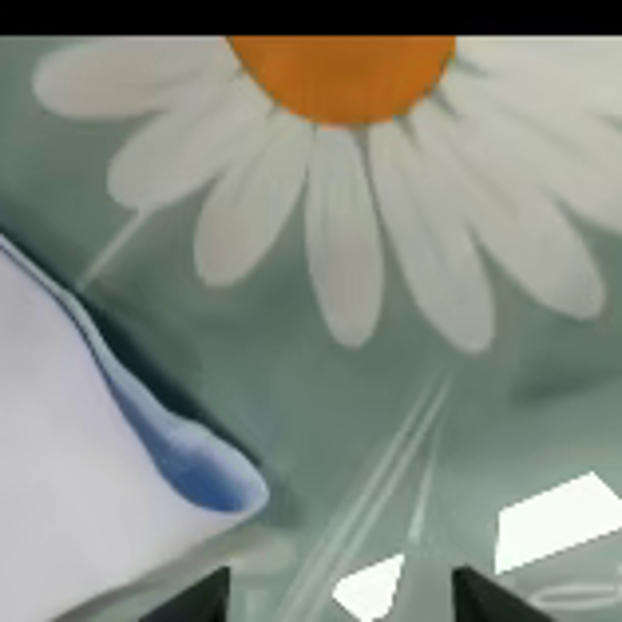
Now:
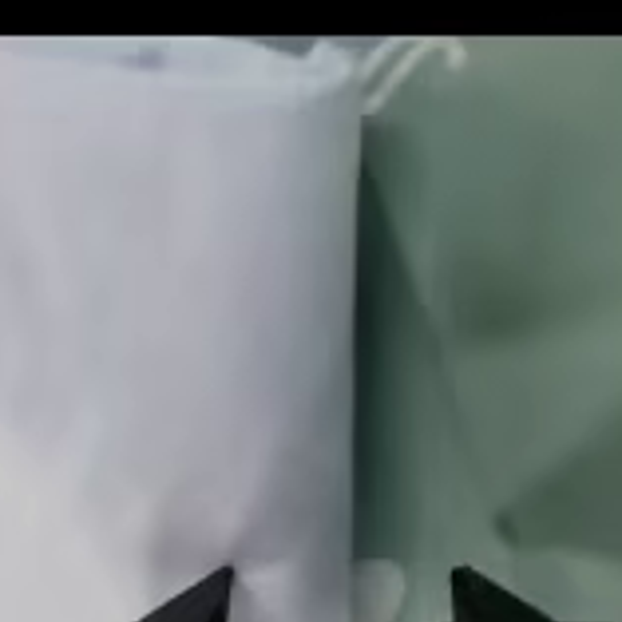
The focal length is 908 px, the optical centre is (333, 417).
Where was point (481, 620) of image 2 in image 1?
on the gripper
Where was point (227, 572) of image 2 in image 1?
on the gripper
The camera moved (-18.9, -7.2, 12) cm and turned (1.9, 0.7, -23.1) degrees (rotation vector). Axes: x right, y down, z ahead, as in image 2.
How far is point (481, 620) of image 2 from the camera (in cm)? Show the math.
Same point in image 1: it moves with the camera, so can't triangulate
Depth by eye: about 16.9 cm
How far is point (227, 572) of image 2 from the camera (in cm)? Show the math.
Same point in image 1: it moves with the camera, so can't triangulate
Depth by eye: about 19.0 cm
